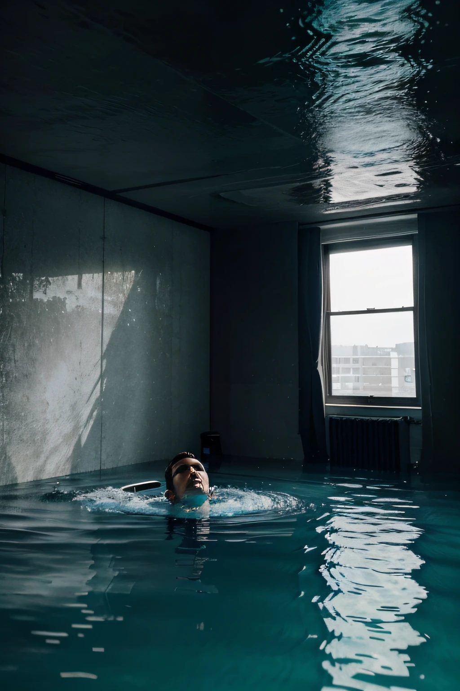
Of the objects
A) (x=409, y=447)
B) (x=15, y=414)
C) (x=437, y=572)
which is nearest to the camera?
(x=437, y=572)

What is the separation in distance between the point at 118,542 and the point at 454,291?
4.77m

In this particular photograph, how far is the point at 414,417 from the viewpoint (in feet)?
22.2

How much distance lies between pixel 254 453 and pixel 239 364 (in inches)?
46.1

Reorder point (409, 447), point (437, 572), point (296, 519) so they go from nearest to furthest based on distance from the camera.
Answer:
point (437, 572) → point (296, 519) → point (409, 447)

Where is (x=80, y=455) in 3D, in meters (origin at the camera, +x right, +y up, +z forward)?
(-1.52, -1.12, 6.00)

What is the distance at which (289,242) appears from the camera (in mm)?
7520

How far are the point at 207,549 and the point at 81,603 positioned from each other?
0.94 meters

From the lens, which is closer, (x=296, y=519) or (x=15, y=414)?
(x=296, y=519)

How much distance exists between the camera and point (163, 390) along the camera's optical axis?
7.20m

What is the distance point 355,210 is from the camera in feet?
22.7

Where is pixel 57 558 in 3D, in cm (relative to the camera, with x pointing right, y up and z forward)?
(-90, -110, 306)

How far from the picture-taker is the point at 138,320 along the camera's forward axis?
685cm

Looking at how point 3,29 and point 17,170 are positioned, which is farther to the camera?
point 17,170

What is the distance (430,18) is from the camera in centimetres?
310

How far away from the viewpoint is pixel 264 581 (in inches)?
109

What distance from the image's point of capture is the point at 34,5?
299cm

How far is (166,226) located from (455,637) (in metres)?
5.94

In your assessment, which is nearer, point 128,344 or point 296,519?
point 296,519

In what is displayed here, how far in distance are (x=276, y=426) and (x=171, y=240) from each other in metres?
2.70

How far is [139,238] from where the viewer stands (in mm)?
6879

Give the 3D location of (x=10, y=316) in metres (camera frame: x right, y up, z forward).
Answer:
(-1.98, 0.26, 5.30)

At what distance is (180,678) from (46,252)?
4.58 meters
